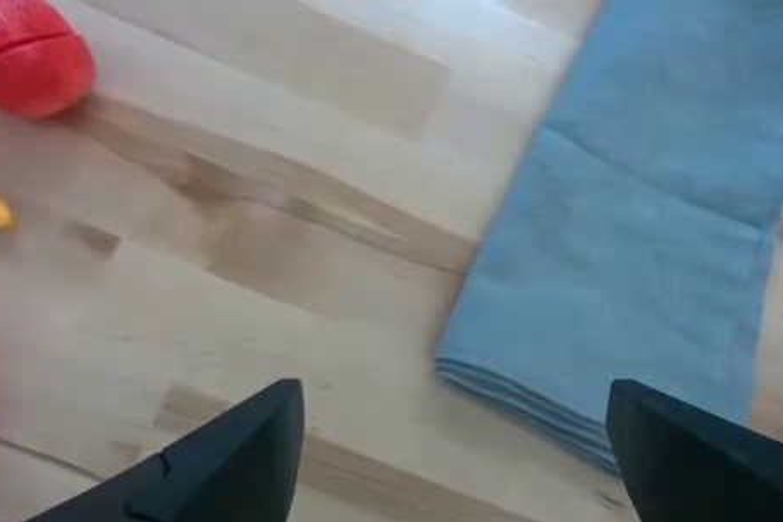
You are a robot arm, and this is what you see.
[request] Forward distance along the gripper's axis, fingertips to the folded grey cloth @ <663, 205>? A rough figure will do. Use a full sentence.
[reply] Along the gripper's pointing direction, the folded grey cloth @ <663, 205> lies ahead of the fingertips by 16 cm.
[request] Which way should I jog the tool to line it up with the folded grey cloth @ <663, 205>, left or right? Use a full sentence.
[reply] Aligning the TCP with the folded grey cloth @ <663, 205> requires a shift to the right.
